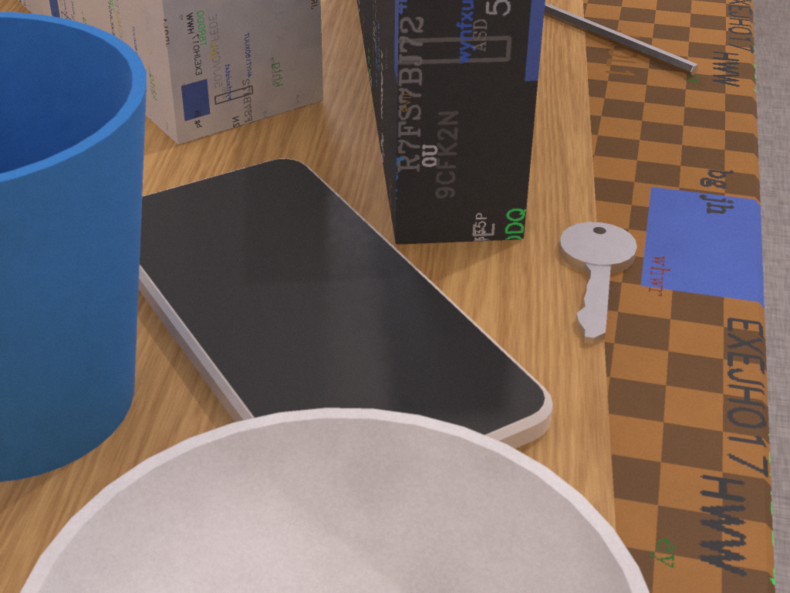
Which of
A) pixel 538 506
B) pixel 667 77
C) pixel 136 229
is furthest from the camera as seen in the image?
pixel 667 77

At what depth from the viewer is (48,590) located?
8.23 inches

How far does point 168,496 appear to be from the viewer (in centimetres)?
23.4

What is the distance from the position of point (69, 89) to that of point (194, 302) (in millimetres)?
66

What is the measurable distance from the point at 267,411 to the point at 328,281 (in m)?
0.054

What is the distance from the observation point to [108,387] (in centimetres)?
27.8

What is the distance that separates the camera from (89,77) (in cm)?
27.9

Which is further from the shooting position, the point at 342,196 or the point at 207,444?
the point at 342,196

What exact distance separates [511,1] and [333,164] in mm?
101

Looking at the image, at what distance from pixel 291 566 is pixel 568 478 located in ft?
0.236

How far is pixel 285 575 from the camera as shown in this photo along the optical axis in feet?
0.800

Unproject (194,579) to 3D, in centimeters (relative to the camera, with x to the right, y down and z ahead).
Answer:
(-4.0, 5.6, 23.7)

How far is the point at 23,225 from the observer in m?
0.230

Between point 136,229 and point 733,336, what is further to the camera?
point 733,336

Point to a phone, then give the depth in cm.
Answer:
[319, 309], 31.7 cm

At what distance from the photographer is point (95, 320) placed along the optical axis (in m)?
0.260

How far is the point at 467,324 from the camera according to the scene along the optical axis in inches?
12.31

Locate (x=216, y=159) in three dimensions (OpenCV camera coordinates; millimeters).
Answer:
(-59, -45, 397)
